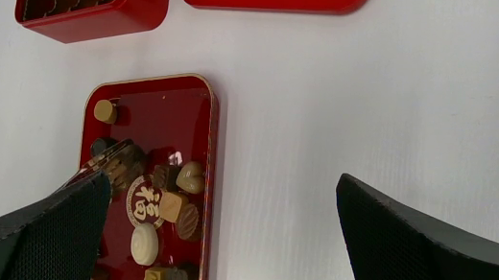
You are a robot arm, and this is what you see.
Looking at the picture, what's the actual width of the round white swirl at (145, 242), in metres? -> 0.026m or so.
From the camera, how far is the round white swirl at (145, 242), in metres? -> 0.346m from the camera.
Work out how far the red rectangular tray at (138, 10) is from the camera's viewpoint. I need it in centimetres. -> Around 36.6cm.
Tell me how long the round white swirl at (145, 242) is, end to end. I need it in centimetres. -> Probably 3.7cm.
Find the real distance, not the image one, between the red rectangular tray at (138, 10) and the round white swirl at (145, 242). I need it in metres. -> Somewhere around 0.222m.
